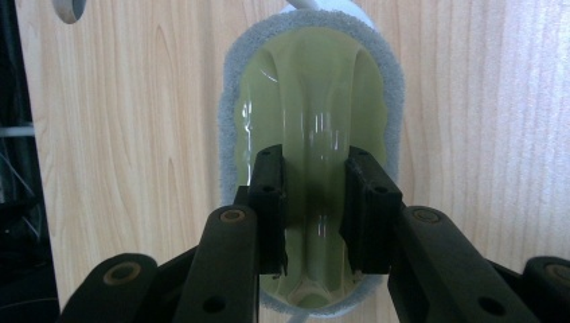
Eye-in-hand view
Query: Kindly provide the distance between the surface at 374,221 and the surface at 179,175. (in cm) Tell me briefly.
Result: My estimate is 18.0 cm.
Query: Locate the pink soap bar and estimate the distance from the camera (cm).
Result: No pink soap bar in view, so I can't say.
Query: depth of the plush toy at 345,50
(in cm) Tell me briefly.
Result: There isn't a plush toy in this view.
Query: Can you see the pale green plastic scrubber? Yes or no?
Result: Yes
